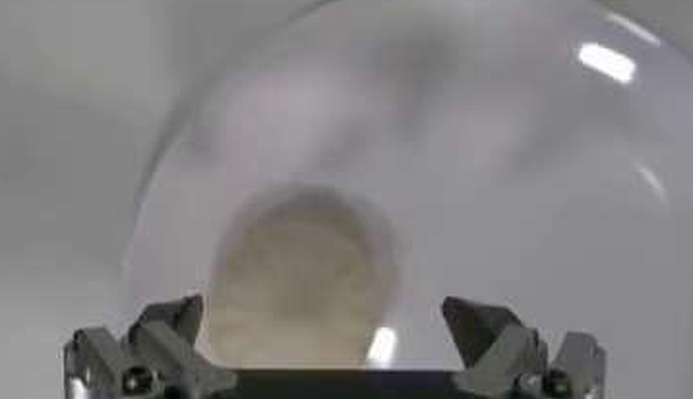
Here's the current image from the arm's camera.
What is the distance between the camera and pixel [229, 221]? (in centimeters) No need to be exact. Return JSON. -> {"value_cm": 30}
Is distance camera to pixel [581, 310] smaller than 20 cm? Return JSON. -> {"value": false}
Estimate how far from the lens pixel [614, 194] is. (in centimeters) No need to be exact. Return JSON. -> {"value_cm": 32}
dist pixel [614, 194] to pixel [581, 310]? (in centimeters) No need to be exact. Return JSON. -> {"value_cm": 6}
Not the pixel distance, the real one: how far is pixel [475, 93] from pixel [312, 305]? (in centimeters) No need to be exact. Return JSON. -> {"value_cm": 13}
